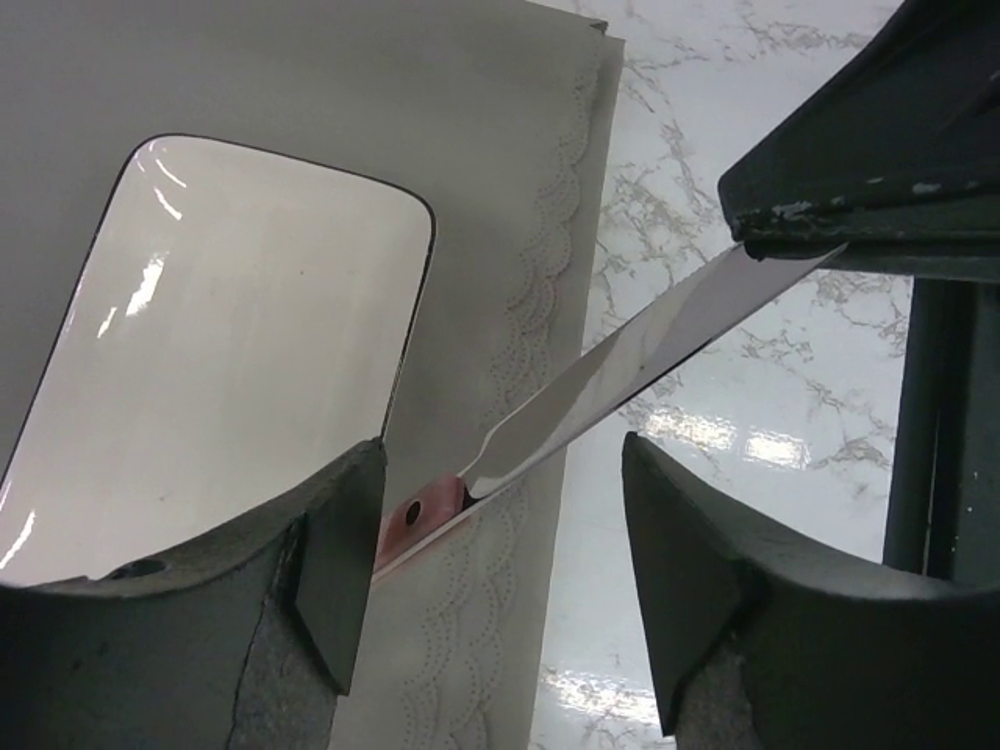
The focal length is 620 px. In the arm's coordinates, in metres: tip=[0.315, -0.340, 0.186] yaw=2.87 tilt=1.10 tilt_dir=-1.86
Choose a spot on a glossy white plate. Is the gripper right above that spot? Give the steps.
Glossy white plate: at (227, 355)
Going straight down, the gripper lands at: (501, 453)
Offset right in the picture ~ -0.130 m
Offset up in the picture ~ 0.062 m
Picture right, in the arm's axes = (cos(yaw), sin(yaw)) = (cos(2.87), sin(2.87)) = (-0.963, 0.268)
Picture up, in the arm's axes = (-sin(yaw), cos(yaw)) = (-0.268, -0.963)
Move = offset right * picture right + offset up * picture up = -0.130 * (-0.963, 0.268) + 0.062 * (-0.268, -0.963) = (0.109, -0.095) m
Target = tip + move = (0.315, -0.340) + (0.109, -0.095) = (0.424, -0.435) m
Distance to move = sqrt(0.109**2 + (-0.095)**2) = 0.145 m
Lined up (within 0.02 m)? 0.145 >= 0.02, so no
